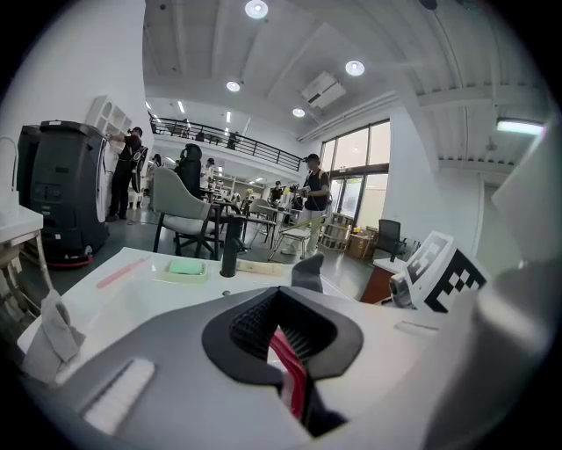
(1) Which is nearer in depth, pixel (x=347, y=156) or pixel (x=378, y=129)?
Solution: pixel (x=378, y=129)
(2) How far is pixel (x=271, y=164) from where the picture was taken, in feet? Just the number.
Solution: 19.7
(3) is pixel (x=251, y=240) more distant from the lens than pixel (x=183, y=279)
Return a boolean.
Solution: True
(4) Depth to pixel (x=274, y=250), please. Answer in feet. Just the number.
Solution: 6.9
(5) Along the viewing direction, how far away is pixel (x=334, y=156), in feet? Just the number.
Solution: 16.6
